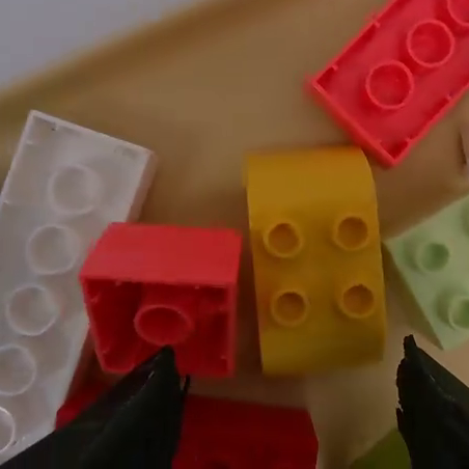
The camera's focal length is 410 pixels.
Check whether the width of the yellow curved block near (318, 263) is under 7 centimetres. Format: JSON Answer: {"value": true}
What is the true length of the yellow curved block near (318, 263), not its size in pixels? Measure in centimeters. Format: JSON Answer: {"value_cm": 5.7}
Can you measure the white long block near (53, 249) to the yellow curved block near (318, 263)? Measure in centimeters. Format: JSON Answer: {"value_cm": 6.8}
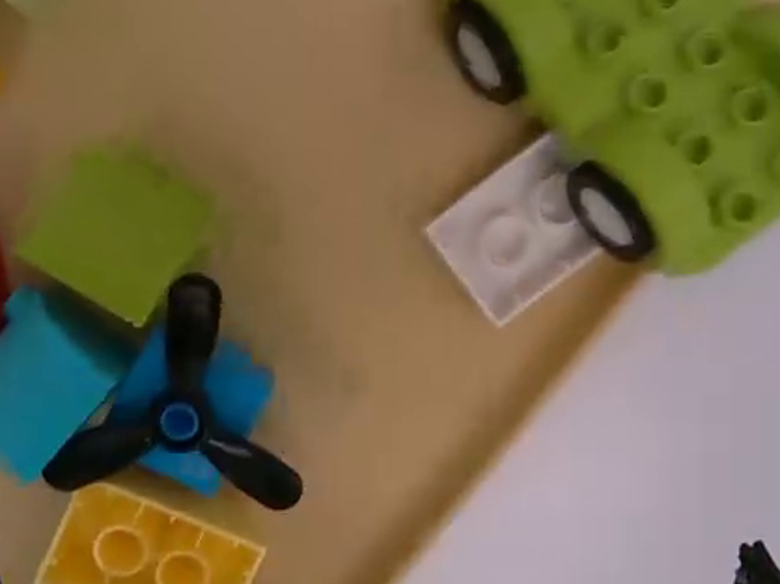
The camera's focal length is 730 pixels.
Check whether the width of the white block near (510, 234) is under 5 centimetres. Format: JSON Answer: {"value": true}
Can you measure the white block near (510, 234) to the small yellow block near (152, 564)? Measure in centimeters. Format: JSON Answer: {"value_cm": 12.2}
